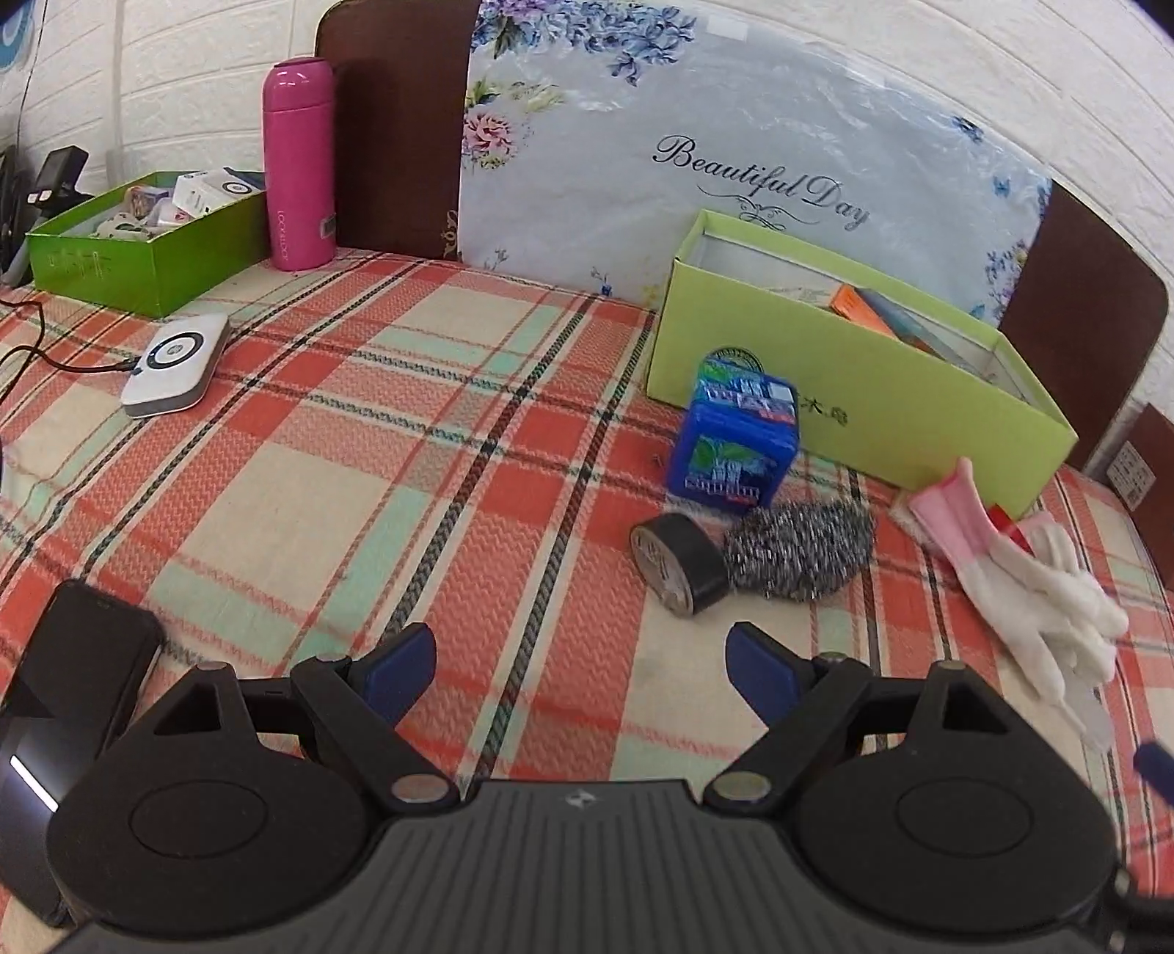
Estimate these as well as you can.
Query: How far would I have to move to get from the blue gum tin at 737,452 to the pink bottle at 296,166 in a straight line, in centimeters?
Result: 41.4 centimeters or so.
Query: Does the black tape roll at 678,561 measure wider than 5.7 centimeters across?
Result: no
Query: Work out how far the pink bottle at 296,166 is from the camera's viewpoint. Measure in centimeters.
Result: It's 34.8 centimeters away.
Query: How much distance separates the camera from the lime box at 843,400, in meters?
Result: The lime box at 843,400 sits about 0.279 meters away.
